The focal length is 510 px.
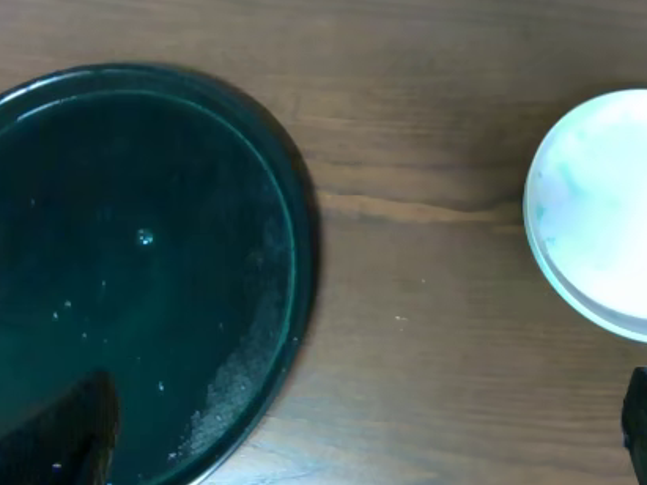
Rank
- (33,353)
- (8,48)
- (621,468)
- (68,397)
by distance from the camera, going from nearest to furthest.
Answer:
(68,397)
(621,468)
(33,353)
(8,48)

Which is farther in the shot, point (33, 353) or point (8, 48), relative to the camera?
point (8, 48)

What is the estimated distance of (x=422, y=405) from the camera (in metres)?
0.362

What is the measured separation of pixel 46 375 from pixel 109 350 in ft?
0.165

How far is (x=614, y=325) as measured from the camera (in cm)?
33.4

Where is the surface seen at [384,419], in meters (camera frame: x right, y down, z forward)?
(0.044, 0.125, 0.364)

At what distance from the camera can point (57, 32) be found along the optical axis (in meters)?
0.487

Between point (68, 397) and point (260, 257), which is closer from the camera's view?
point (68, 397)

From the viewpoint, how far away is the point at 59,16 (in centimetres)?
49.1

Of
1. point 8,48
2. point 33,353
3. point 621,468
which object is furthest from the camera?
point 8,48

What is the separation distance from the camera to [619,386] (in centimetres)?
34.6

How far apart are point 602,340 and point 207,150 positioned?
33.9 centimetres

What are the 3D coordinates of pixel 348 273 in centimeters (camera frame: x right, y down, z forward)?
(2.0, 2.3, 39.3)

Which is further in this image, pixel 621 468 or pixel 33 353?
pixel 33 353

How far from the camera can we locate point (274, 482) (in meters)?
0.364

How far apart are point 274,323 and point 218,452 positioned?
94 mm

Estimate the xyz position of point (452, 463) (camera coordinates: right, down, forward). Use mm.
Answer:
(89, 152, 350)

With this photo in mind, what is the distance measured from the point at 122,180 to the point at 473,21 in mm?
330

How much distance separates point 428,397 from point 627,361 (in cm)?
14.4

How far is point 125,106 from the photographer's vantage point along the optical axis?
44.9 cm

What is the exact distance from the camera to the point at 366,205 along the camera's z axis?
405 mm

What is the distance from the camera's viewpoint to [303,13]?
1.499 feet

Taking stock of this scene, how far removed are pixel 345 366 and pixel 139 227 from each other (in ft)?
0.649
